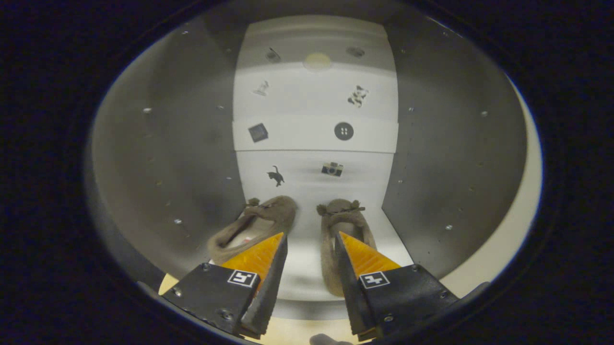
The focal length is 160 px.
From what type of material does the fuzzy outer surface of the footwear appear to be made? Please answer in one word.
Suede
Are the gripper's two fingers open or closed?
Open, with a gap
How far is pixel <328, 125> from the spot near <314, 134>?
3.6 cm.
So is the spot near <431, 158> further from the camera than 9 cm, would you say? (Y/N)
Y.
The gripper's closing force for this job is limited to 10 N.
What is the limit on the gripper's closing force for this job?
10 N
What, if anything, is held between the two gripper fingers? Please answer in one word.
Nothing
